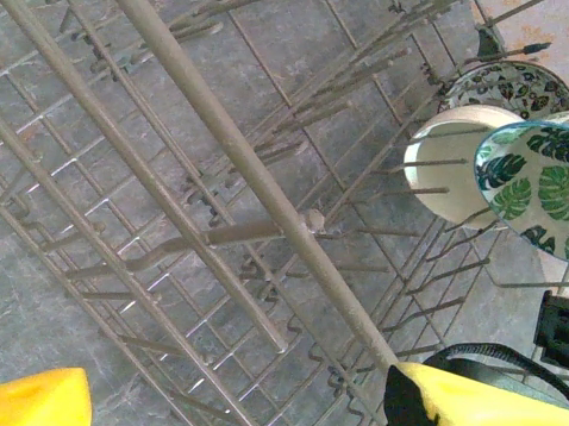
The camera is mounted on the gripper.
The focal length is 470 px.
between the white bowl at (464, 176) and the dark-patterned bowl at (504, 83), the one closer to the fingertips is the white bowl.
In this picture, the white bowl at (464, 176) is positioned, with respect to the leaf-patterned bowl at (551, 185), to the left.
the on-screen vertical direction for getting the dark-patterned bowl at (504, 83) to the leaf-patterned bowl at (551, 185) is down
